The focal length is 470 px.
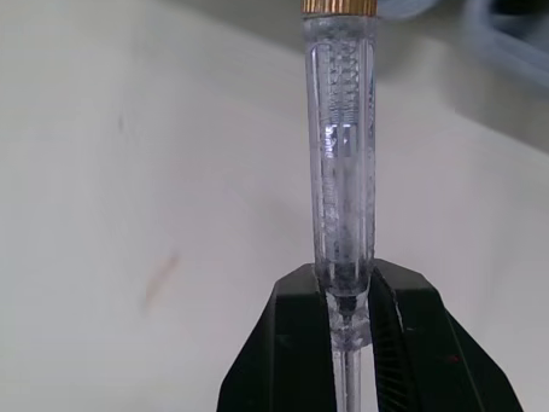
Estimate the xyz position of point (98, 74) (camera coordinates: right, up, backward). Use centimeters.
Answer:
(-5.6, 4.2, -15.6)

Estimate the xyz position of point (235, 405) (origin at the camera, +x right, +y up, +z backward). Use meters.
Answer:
(-0.005, -0.027, -0.062)

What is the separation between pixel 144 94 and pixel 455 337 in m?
0.12

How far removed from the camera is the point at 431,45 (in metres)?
0.14

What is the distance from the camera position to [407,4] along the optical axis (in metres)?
0.13

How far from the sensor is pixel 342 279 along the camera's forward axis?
0.302 feet

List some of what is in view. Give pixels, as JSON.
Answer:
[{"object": "clear tester screwdriver", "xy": [340, 166]}]

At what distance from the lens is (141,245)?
163mm

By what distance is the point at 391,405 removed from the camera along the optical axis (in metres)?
0.07

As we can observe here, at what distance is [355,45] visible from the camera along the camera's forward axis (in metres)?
0.08

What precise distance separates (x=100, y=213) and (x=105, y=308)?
34 mm

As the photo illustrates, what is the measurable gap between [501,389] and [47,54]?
15.8cm

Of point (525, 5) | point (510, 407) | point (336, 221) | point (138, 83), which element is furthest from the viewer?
point (138, 83)

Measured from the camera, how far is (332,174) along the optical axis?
8.8cm

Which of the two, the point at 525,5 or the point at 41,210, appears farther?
the point at 41,210

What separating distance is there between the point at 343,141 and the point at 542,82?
0.09m

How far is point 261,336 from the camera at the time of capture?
0.241 ft

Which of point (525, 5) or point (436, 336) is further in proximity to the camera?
point (525, 5)
